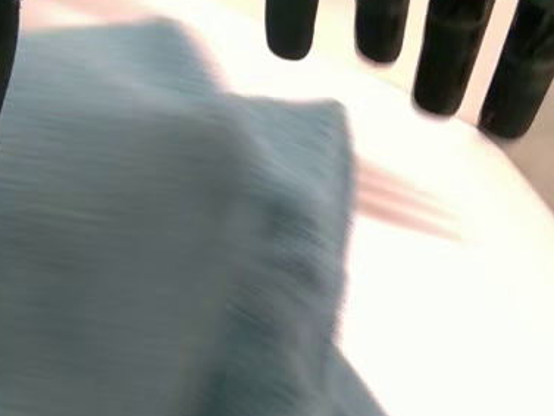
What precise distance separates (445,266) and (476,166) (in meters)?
0.33

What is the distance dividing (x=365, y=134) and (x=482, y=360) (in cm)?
28.9

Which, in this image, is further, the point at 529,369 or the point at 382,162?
the point at 382,162

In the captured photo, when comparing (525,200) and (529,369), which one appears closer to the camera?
(529,369)

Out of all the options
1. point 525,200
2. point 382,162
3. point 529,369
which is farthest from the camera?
point 525,200

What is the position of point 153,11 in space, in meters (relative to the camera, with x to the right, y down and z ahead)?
(-0.117, -0.186, 0.562)

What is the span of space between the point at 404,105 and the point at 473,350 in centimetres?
45.8

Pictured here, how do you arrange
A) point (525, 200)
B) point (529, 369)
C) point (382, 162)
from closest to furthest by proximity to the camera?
point (529, 369), point (382, 162), point (525, 200)

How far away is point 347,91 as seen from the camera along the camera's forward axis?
0.70 m

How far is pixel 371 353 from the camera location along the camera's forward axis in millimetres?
341

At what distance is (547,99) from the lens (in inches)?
34.53

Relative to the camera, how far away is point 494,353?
424mm

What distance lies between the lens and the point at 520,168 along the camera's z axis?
883 millimetres

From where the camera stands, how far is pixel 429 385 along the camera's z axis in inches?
13.83

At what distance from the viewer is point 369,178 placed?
538 mm

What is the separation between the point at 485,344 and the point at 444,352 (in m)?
0.06

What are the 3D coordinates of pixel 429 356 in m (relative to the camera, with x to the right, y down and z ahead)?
(0.100, 0.097, 0.374)

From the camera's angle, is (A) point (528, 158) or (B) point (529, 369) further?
(A) point (528, 158)

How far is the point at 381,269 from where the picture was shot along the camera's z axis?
42.2cm

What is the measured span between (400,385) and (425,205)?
0.26 metres

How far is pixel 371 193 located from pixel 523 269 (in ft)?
0.65

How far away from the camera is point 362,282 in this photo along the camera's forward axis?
0.39 metres

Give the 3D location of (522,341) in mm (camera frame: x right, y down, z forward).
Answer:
(199, 108, 463)
